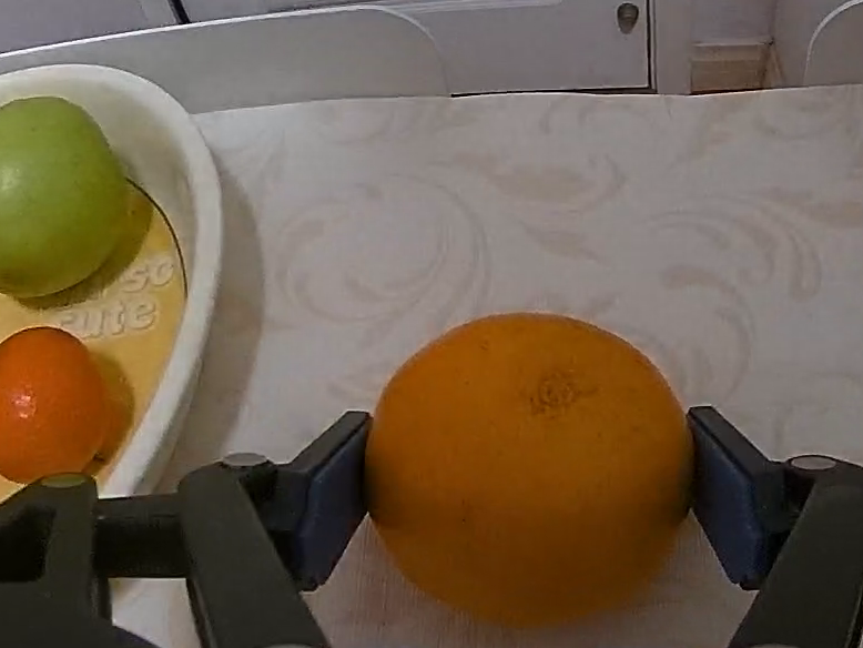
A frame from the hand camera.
In top-left-origin pixel coordinates, is the y of the large round orange at column 527, row 461 minus the y of the green apple at column 33, row 190 negative or positive?
A. negative B. positive
B
Wedging a spacer between the large round orange at column 527, row 461 and the green apple at column 33, row 190, should it be placed just right or left of the green apple at column 33, row 190 in the image?
A. right B. left
A
Suppose the green apple at column 33, row 190 and the large round orange at column 527, row 461 trade spots. Would the green apple at column 33, row 190 then be the one farther right in the image?
A. yes B. no
A
With only the camera's flash lighting them and equally reflective surfaces, which should I tell someone will look brighter, the green apple at column 33, row 190 or the large round orange at column 527, row 461?
A. the large round orange B. the green apple
A
If a ripple spread out evenly in all directions from the camera, which object would it pass first, the green apple at column 33, row 190 or the large round orange at column 527, row 461?
A. the green apple B. the large round orange
B
